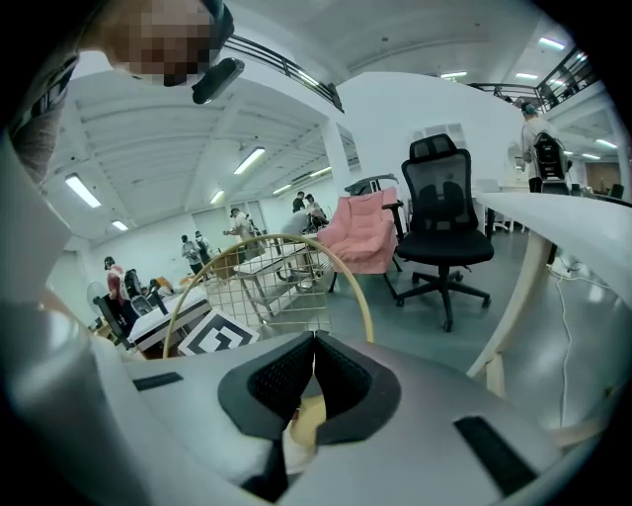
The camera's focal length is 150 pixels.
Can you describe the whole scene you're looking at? I'm looking through a wide-angle camera past a pair of dark gripper jaws at a large, bright indoor workspace with white walls and ceiling lights. A gold-coloured wire basket or rack stands just beyond the jaws, with chairs and a white table further to the right. Several people are in the background, and someone is leaning in at the upper left with their face pixelated.
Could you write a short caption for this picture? A gripper's fisheye view of a gold wire rack in a busy, open workspace.
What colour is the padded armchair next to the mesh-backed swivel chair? The padded armchair is pink.
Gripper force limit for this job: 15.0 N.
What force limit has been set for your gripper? 15.0 N
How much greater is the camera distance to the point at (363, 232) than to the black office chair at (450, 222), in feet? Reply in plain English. Depth-wise, the point at (363, 232) exceeds the black office chair at (450, 222) by 2.0 feet.
